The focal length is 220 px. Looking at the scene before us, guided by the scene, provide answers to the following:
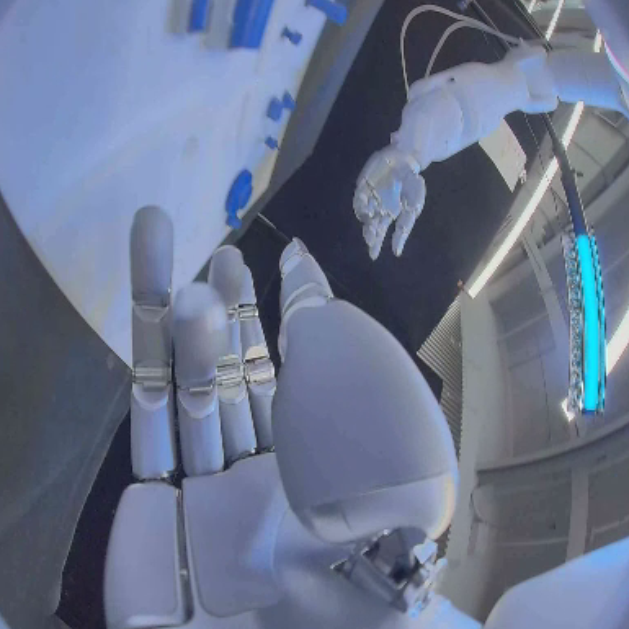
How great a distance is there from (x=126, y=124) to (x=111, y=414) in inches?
11.80

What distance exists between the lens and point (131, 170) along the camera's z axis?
0.103 metres

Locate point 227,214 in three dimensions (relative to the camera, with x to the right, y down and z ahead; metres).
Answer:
(-0.134, -0.126, 0.315)

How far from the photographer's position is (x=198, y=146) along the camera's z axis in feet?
0.541

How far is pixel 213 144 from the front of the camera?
188 mm

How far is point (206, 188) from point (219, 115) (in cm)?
7.5

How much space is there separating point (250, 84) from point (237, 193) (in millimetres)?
132

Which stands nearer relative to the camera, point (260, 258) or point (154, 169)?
point (154, 169)

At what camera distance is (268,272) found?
98.1cm

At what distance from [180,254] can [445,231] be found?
113.8cm

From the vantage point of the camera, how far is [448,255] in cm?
102.3

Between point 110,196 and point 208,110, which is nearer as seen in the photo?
point 110,196

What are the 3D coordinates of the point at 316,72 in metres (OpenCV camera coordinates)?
(0.012, -0.382, 0.337)

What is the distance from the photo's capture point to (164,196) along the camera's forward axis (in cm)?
15.3

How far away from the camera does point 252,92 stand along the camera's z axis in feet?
0.640

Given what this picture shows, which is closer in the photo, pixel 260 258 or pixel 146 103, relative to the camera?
pixel 146 103

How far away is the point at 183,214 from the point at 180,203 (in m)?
0.018

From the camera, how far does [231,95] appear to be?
16.6cm

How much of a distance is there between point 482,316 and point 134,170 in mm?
3067

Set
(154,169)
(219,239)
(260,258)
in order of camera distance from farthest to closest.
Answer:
(260,258) → (219,239) → (154,169)

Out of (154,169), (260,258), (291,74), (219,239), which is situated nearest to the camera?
(154,169)

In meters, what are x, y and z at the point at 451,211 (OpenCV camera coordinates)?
(0.682, -0.405, 0.935)

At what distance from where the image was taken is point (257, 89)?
7.82 inches
